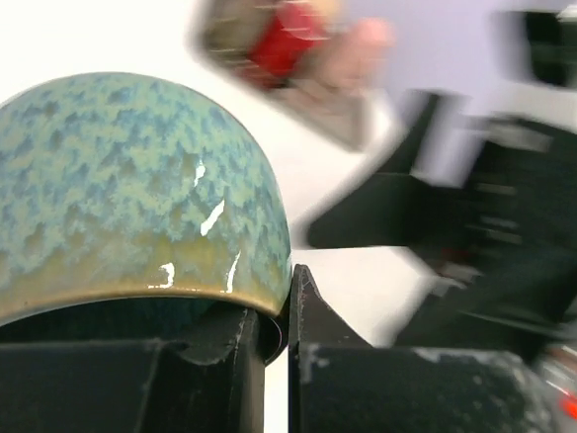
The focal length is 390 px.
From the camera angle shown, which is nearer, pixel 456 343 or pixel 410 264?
pixel 456 343

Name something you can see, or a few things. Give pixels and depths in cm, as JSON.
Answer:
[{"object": "mug", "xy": [126, 192], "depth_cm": 8.6}]

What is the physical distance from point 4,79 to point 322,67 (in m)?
0.49

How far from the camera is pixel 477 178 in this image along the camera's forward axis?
22.4cm

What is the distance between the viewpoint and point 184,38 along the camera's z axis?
539mm

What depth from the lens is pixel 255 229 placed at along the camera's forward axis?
10.2 cm

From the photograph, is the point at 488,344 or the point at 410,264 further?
the point at 410,264

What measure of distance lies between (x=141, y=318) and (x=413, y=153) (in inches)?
6.66

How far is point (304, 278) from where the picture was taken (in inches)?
4.81

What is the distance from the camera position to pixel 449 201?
0.758ft

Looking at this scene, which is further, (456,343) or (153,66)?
(153,66)

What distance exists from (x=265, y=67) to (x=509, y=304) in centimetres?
54.6

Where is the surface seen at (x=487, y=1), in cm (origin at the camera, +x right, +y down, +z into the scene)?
(34.6, -37.4, 67.3)

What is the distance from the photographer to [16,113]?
9.6cm

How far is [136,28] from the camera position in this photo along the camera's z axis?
0.50m

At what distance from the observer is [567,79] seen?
18.9cm

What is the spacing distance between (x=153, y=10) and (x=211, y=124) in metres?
0.51

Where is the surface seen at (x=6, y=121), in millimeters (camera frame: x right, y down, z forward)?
(-69, -23, 95)
